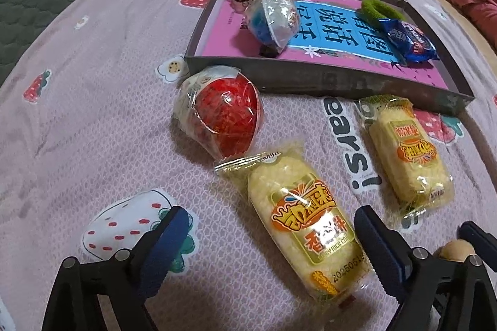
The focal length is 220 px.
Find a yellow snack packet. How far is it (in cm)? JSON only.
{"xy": [305, 223], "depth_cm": 9.7}
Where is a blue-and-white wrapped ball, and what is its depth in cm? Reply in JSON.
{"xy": [273, 22], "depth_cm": 15.9}
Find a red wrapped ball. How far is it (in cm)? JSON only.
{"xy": [224, 114], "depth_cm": 11.2}
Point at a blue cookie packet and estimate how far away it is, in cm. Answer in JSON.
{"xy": [408, 40], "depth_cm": 20.0}
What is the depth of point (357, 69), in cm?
15.2
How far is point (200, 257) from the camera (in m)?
0.105
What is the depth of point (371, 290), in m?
0.100
